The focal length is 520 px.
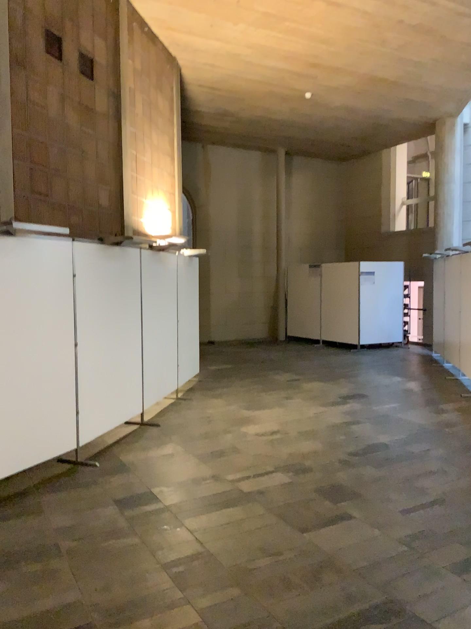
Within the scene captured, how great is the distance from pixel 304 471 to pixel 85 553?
1.83 meters

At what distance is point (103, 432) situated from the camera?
493cm

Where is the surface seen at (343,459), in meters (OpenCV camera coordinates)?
(0.92, 1.28, 4.41)

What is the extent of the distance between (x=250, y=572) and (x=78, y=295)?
2753mm

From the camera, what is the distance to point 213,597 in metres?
2.59

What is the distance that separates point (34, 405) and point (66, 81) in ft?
9.82

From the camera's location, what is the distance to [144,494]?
3764mm

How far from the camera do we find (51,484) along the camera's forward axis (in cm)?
393

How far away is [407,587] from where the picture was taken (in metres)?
2.67

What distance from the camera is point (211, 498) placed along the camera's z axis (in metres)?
3.67

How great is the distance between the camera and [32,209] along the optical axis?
439cm

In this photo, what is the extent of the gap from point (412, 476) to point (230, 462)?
4.76 feet

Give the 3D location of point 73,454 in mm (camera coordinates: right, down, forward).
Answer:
(-1387, 1264, 4492)

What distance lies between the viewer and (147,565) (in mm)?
2855

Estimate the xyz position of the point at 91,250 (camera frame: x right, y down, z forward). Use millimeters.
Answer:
(-1307, -517, 4738)

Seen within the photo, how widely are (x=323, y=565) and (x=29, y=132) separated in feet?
12.8

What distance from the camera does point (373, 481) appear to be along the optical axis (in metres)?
3.96
